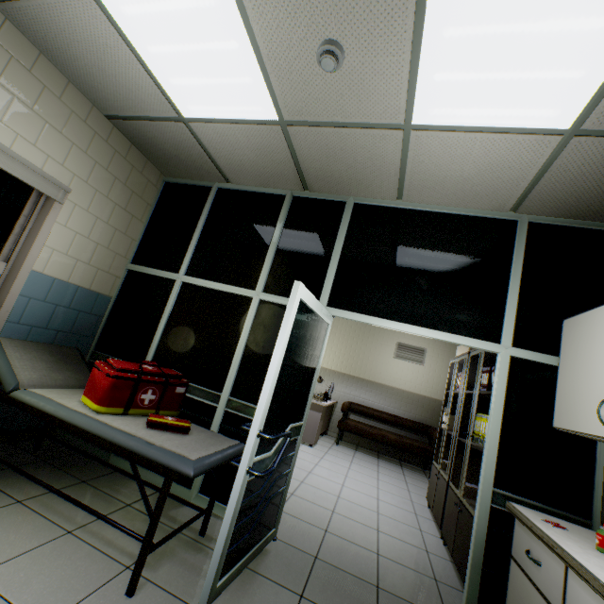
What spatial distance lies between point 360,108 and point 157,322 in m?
2.90

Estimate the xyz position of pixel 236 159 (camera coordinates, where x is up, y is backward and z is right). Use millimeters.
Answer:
(1493, -3154, -685)

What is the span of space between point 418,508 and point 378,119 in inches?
192

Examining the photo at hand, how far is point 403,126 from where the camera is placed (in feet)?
7.32

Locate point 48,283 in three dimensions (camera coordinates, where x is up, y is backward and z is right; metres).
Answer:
(0.18, -2.93, -2.46)

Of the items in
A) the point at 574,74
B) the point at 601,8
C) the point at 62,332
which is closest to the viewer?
the point at 601,8

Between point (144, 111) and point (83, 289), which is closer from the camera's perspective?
point (144, 111)

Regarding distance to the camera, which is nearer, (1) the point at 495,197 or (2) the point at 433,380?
(1) the point at 495,197

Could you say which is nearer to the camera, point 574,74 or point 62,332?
point 574,74

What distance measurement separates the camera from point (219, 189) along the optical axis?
3725mm

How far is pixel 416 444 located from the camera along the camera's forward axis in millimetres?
6492

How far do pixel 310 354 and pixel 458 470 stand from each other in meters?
2.51

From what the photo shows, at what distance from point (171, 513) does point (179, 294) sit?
6.84ft

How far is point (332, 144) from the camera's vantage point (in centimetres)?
258

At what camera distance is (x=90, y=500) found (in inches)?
93.0

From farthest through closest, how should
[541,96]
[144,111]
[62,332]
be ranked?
1. [62,332]
2. [144,111]
3. [541,96]

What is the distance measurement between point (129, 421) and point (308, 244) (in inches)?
87.6

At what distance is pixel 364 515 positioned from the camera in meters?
3.53

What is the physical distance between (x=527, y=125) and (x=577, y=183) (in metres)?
0.74

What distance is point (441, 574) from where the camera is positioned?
108 inches

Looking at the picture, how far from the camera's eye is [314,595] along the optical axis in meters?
2.05

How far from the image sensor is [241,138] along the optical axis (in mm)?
2824

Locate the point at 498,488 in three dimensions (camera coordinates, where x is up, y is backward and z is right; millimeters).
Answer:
(-1408, -2281, 1486)
